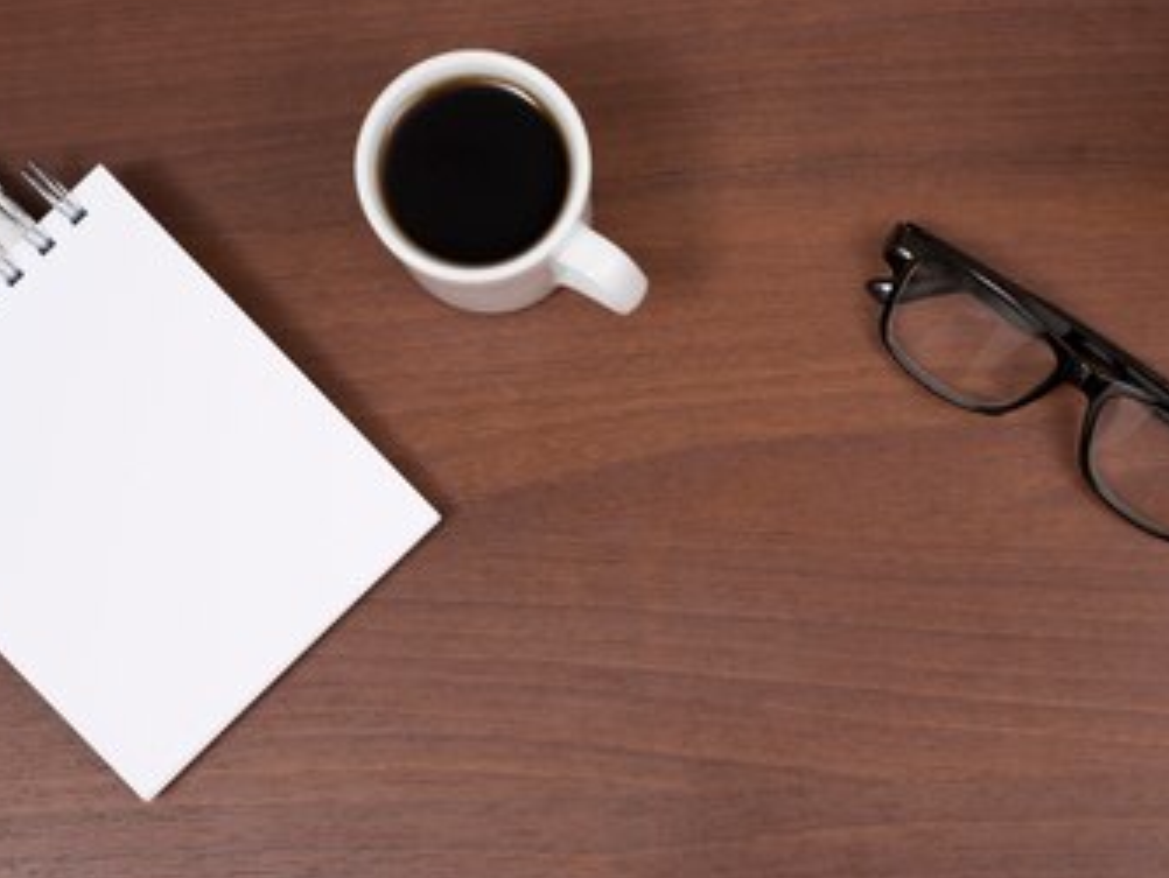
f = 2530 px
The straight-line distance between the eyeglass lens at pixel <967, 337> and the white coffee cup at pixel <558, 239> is 0.130 metres.
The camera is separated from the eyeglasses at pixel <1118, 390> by 0.743 metres.
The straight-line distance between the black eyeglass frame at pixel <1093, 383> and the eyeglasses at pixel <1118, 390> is 0.007 metres.
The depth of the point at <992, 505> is 0.752 metres.
